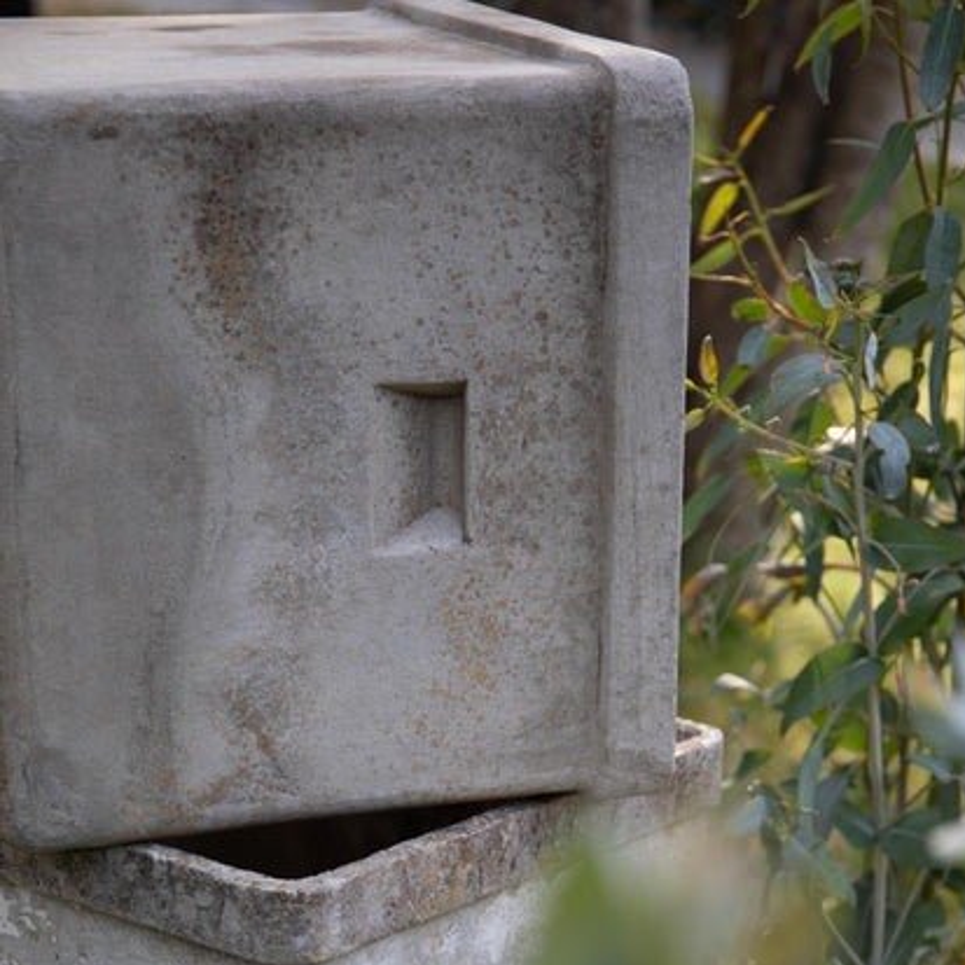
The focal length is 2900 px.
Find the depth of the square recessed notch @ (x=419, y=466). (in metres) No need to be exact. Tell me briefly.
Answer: 1.7 m from the camera.
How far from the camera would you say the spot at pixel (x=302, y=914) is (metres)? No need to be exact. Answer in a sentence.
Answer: The depth is 1.6 m.
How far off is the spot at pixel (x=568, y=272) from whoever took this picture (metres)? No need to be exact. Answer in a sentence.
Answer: I'd estimate 1.7 m.
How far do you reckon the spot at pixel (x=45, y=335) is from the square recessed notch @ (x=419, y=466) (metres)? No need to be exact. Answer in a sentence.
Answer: My estimate is 0.2 m.
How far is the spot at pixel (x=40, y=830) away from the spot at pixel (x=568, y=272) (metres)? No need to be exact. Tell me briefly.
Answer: Around 0.4 m, point to point.
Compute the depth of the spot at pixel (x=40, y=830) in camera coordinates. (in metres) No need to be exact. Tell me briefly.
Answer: Maybe 1.7 m.
